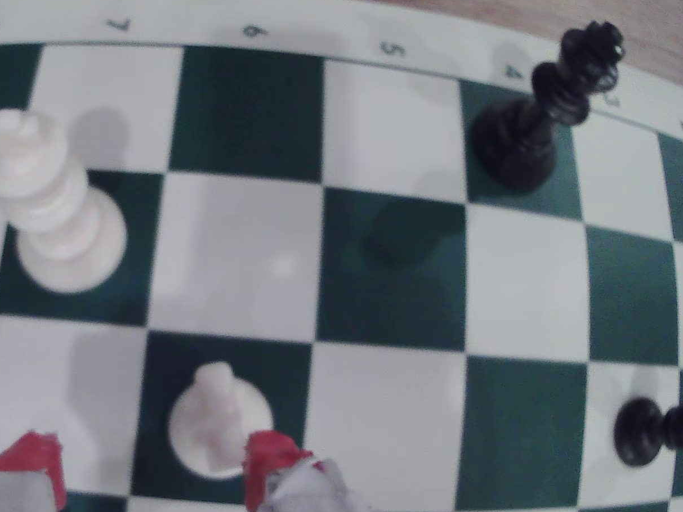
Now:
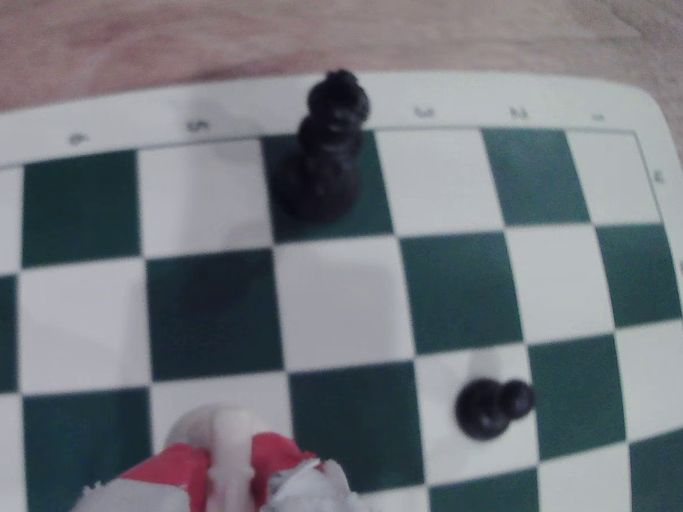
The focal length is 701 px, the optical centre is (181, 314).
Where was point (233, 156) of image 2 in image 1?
[430, 92]
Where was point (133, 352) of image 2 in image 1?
[298, 299]
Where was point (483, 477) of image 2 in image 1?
[624, 502]
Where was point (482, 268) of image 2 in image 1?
[652, 278]
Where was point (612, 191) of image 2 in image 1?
out of view
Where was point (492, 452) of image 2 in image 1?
[638, 480]
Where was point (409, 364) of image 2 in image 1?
[582, 369]
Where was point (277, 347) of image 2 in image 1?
[462, 323]
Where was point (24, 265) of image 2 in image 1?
[172, 166]
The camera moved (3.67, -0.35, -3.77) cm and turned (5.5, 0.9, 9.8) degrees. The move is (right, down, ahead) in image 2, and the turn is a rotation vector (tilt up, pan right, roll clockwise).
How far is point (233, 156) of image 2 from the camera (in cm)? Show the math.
Match in image 1: (430, 92)
Lens distortion: too large to triangulate
Estimated depth ≈ 20.5 cm
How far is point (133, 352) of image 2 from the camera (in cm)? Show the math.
Match in image 1: (298, 299)
Lens distortion: small
Corrected for the turn = (298, 299) rotated by (-5.5, -0.9, -9.8) degrees = (288, 347)
Shift in x = 288 − 133 = 155 px
Pixels from centre = 288 − 181 = 107 px
Depth = (focal length × move right − pixels from centre × move ahead) / shift = (701 × 3.67 − 107 × (-3.77)) / 155 = (2572.67 − (-403.39)) / 155 = 2976.06 / 155 = 19.2 cm
